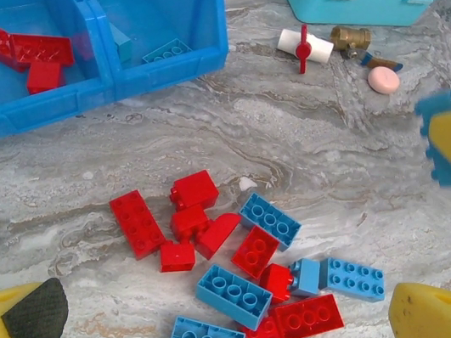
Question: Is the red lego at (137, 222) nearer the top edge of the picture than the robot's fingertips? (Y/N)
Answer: Y.

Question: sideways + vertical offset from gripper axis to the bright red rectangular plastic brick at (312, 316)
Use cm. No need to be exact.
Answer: The offset is 9 cm right and 19 cm down.

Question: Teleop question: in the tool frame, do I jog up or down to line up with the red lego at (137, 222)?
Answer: For pointing at the red lego at (137, 222), the required vertical shift in the gripper's frame is down.

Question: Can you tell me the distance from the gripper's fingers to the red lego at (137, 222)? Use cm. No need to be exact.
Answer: That's about 25 cm.

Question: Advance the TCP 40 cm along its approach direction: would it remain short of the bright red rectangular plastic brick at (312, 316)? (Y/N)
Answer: N.

